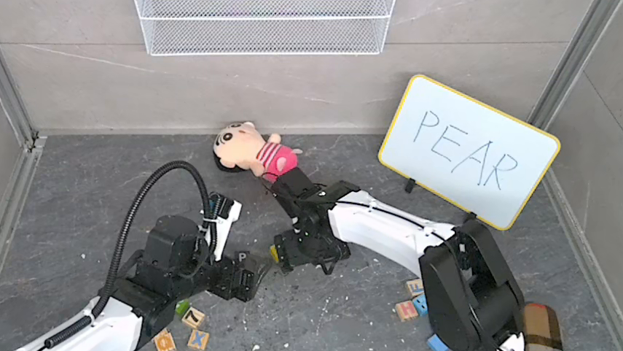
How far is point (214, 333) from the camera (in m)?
0.93
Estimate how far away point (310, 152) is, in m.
1.20
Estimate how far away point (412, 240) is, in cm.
62.5
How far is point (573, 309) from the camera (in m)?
0.96
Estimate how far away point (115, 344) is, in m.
0.58
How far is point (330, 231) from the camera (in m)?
0.76
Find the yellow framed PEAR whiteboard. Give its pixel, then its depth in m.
(493, 166), 1.019 m
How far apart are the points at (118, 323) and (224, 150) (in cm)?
58.1
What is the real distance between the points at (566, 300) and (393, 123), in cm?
46.0
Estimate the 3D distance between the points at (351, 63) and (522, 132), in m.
0.36
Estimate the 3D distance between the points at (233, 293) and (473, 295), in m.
0.33
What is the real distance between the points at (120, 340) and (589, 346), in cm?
80.1
